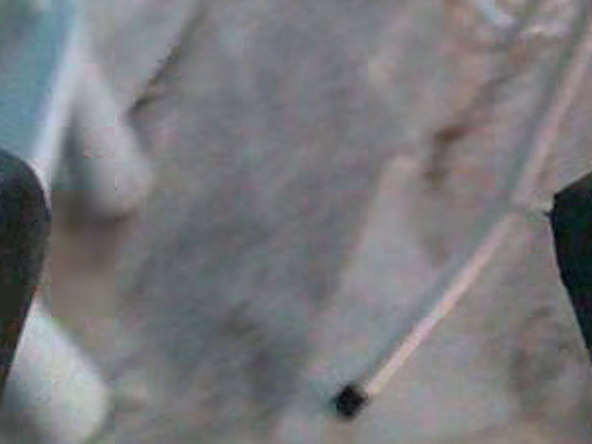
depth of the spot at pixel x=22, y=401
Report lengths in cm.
Approx. 65.9 cm
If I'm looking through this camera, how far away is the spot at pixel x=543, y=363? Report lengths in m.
Approx. 0.804 m
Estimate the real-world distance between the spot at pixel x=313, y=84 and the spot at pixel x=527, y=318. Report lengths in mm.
Approx. 355 mm
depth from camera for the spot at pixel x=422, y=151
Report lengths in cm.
Approx. 91.5 cm
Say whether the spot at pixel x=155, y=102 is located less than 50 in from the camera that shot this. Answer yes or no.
Yes
